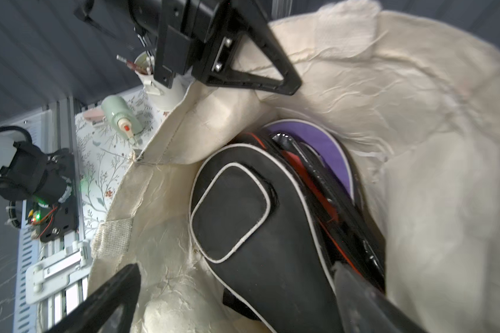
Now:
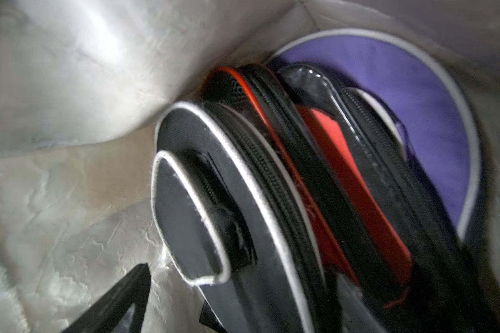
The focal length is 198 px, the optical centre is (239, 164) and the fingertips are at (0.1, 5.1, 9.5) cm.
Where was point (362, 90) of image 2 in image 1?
[304, 143]
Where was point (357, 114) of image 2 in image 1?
[305, 151]
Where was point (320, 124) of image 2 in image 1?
[290, 157]
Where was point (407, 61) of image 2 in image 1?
[318, 132]
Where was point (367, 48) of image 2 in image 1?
[303, 127]
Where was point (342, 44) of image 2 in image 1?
[293, 125]
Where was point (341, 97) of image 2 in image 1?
[297, 144]
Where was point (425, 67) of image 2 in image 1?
[324, 134]
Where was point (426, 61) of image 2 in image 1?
[324, 132]
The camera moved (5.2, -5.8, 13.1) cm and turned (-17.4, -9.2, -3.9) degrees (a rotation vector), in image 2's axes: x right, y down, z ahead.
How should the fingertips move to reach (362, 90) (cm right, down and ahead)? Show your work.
Same point in image 1: (304, 143)
Lens distortion: small, but non-square pixels can throw off triangulation
Depth by eye ≈ 11.3 cm
Right of the camera ≈ 7.0 cm
Down from the camera ≈ -3.9 cm
Offset = (right, down, depth) - fingertips = (7.0, -3.9, 11.3) - (0.1, 5.1, 9.5) = (6.9, -9.0, 1.8) cm
Is that point where the fingertips would close? no
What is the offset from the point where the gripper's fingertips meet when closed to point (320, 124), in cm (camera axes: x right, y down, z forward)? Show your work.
Same point in image 1: (290, 157)
Lens distortion: small, but non-square pixels can throw off triangulation
Depth by eye ≈ 11.8 cm
Right of the camera ≈ 4.8 cm
Down from the camera ≈ -2.2 cm
Offset = (right, down, depth) - fingertips = (4.8, -2.2, 11.8) - (0.1, 5.1, 9.5) = (4.7, -7.3, 2.3) cm
Is that point where the fingertips would close? no
